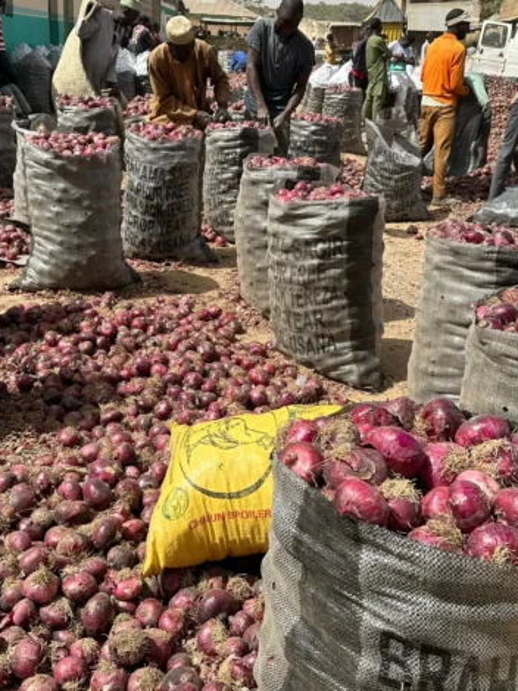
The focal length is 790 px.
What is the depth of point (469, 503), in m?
1.643
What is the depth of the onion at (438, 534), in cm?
156.2
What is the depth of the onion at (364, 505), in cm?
156.9
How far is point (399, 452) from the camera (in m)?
1.785
